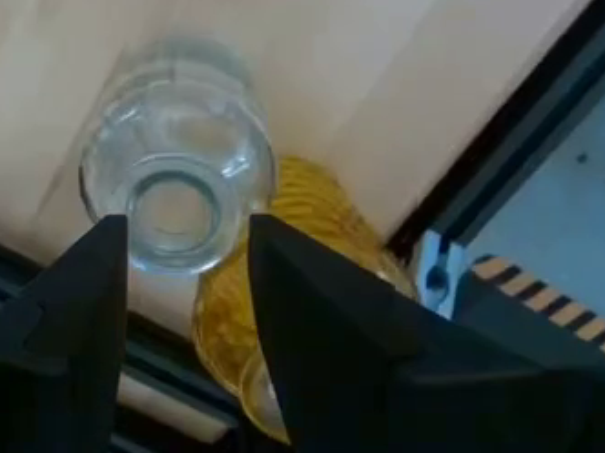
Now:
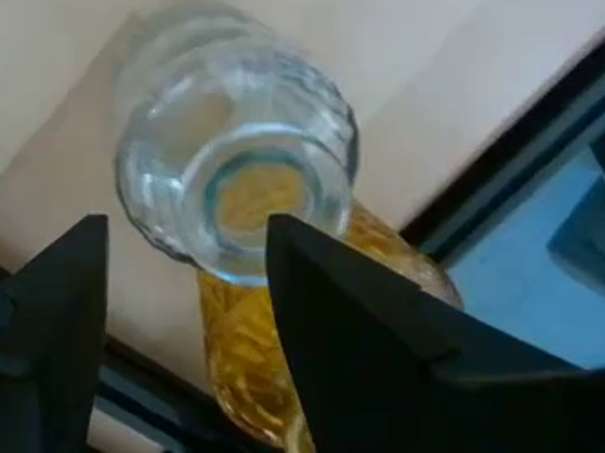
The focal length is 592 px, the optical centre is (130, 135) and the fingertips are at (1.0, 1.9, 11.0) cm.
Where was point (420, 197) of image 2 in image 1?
[415, 189]
